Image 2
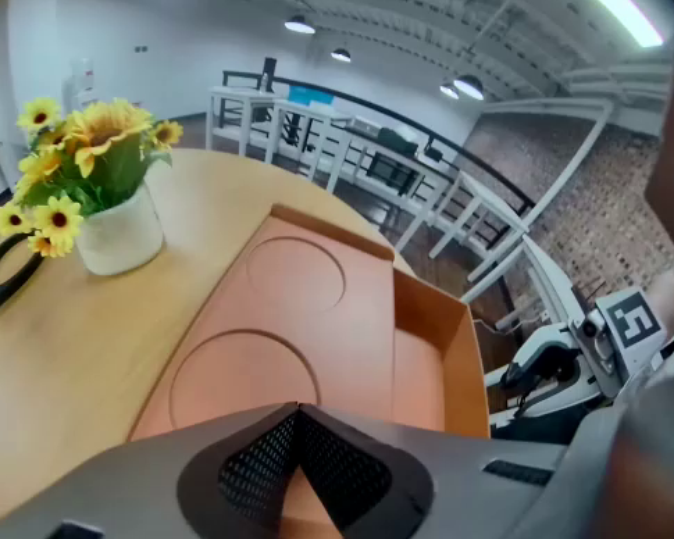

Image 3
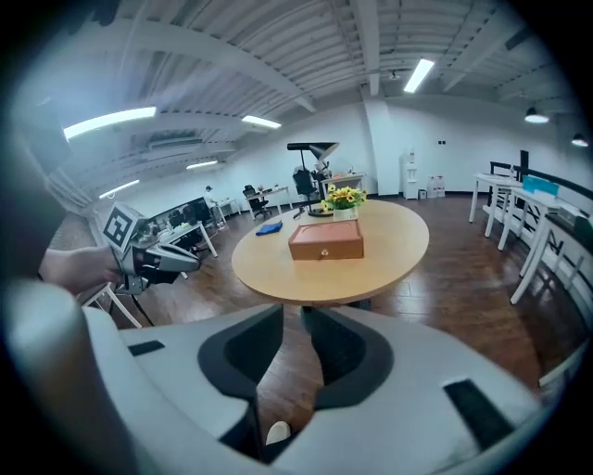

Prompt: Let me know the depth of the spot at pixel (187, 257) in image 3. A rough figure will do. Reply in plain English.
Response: The spot at pixel (187, 257) in image 3 sits 231 mm from the camera.

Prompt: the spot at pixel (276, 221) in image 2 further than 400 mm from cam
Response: no

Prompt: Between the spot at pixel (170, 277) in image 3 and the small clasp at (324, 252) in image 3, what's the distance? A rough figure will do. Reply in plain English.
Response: The real-world distance between the spot at pixel (170, 277) in image 3 and the small clasp at (324, 252) in image 3 is approximately 432 mm.

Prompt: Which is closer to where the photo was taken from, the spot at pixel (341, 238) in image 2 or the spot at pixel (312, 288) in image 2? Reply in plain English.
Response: Between the spot at pixel (312, 288) in image 2 and the spot at pixel (341, 238) in image 2, the nearer to the camera turns out to be the spot at pixel (312, 288) in image 2.

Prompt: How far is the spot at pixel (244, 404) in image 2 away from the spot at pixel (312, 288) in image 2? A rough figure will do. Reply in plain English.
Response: The Euclidean distance from the spot at pixel (244, 404) in image 2 to the spot at pixel (312, 288) in image 2 measures 92 mm.

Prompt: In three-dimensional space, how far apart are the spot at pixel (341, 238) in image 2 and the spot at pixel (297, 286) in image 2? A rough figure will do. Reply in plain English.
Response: The spot at pixel (341, 238) in image 2 and the spot at pixel (297, 286) in image 2 sit about 73 mm from each other.

